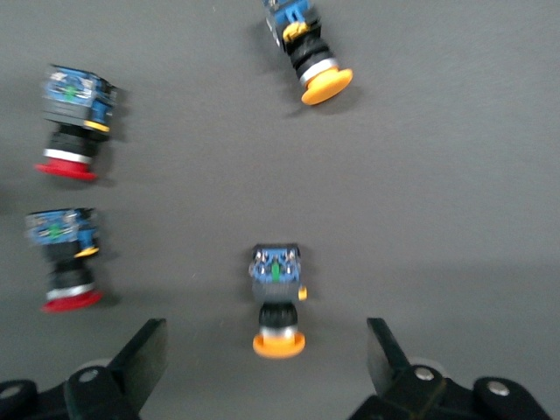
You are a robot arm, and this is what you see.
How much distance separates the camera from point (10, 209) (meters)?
about 0.279m
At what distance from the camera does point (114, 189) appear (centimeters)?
about 27.3cm
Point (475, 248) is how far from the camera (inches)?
about 10.3in
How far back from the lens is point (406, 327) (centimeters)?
about 26.9cm
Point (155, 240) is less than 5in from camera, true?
nope
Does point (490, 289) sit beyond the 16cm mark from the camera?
yep
